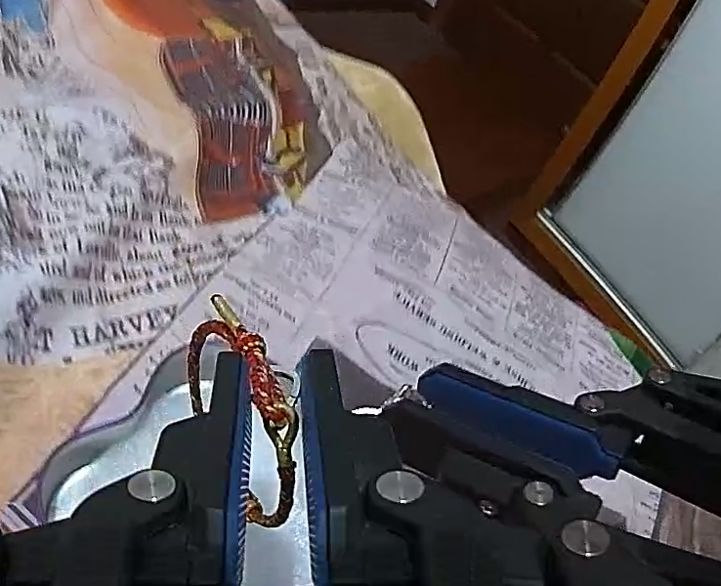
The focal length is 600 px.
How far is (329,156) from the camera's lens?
373 mm

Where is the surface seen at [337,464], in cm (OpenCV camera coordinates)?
(-0.3, 2.6, 8.9)

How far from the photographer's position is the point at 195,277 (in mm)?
264

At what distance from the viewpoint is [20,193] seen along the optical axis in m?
0.227

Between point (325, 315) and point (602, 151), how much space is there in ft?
3.624

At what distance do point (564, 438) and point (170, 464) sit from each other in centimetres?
10.3

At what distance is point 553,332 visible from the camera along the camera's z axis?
1.084 ft

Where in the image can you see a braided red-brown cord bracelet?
(267, 371)

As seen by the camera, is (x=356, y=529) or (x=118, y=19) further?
(x=118, y=19)

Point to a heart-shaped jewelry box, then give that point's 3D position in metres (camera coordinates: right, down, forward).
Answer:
(103,450), at (-0.082, 0.054, 0.180)

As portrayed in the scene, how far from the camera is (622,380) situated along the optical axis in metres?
0.328

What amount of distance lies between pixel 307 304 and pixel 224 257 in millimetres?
46

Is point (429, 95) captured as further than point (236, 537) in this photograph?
Yes

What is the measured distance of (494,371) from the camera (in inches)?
11.32

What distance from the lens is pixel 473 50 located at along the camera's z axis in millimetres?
1994

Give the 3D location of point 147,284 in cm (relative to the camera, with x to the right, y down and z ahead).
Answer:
(-9.4, -0.3, 25.4)

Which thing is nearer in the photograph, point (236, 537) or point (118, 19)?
point (236, 537)

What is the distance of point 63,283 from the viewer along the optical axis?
222mm

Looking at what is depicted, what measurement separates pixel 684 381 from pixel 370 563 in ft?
0.410
